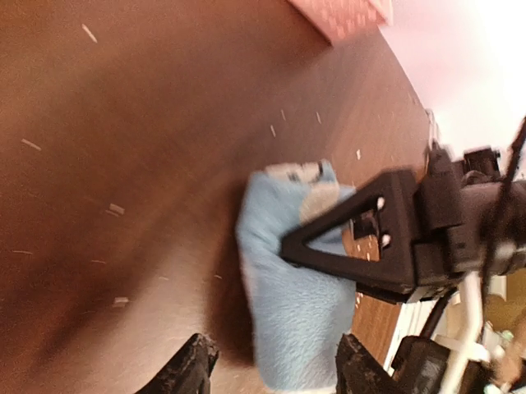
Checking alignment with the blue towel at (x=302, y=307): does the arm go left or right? Right, that's it.
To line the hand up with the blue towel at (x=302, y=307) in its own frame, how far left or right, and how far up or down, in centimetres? Move the gripper 1.6 centimetres to the right and 2.3 centimetres down.
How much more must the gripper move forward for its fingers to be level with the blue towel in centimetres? 4.5 centimetres.
